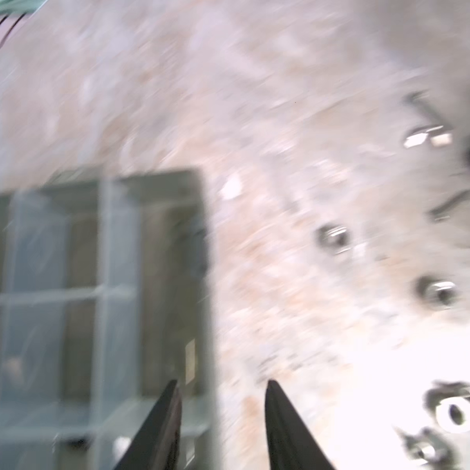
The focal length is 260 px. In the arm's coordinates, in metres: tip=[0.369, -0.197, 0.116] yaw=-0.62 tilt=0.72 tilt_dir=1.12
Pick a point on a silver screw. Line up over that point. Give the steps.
Silver screw: pixel (440, 212)
Where the gripper would land: (246, 343)
Offset right in the picture ≈ 0.150 m
Offset up in the picture ≈ 0.089 m
Picture right, in the arm's axes = (cos(yaw), sin(yaw)) = (cos(-0.62), sin(-0.62)) = (0.814, -0.581)
Picture up, in the arm's axes = (-sin(yaw), cos(yaw)) = (0.581, 0.814)
Move = offset right × picture right + offset up × picture up = 0.150 × (0.814, -0.581) + 0.089 × (0.581, 0.814) = (0.174, -0.015) m
Target = tip + move = (0.369, -0.197) + (0.174, -0.015) = (0.543, -0.212) m
Length of the move = √(0.174² + (-0.015)²) = 0.175 m
Lined up before moving (within 0.02 m)? 0.175 ≥ 0.02, so no
